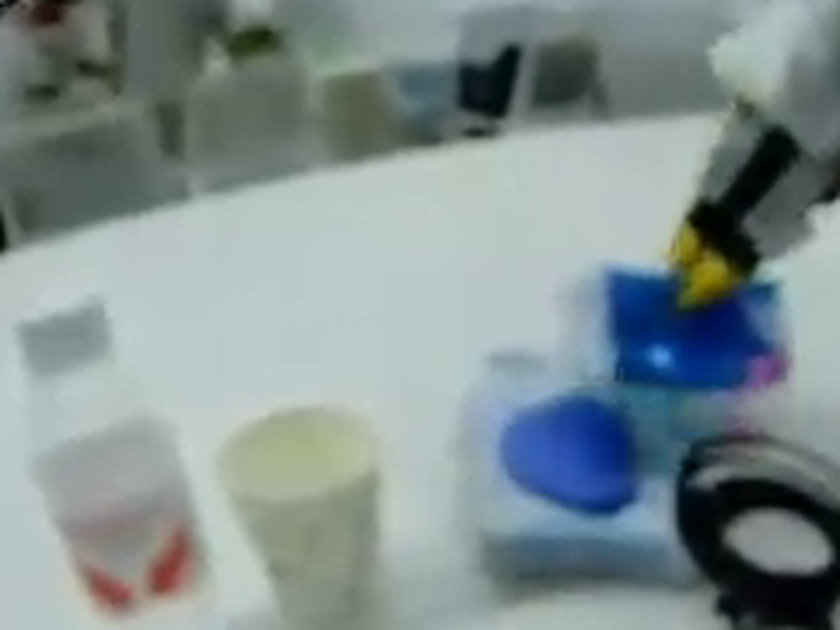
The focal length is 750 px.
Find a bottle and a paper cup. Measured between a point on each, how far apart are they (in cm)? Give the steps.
Bottle: pixel (103, 456), depth: about 23.7 cm
Paper cup: pixel (299, 474), depth: about 30.5 cm
Gap across the image: about 5.9 cm
Depth gap = 30.5 - 23.7 = 6.8 cm
Distance = sqrt(gap across the image^2 + depth gap^2) = sqrt(5.9^2 + 6.8^2) = 9.0 cm
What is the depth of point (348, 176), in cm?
116.8
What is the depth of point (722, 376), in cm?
39.6
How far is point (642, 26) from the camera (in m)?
1.582
